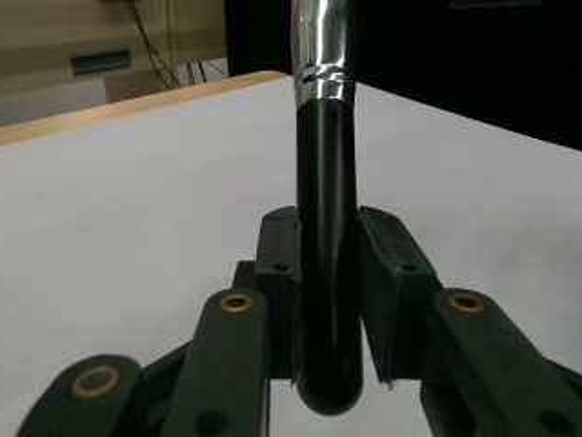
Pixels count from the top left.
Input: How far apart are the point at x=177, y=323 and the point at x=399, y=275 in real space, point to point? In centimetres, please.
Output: 15.8 centimetres
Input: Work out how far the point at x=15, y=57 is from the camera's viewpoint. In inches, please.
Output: 46.2 inches
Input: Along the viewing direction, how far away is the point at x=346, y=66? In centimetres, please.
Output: 9.8 centimetres
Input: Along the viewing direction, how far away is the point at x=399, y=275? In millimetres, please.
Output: 73 millimetres
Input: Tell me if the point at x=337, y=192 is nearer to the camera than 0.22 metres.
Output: Yes
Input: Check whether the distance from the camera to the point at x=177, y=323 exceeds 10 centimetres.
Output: Yes
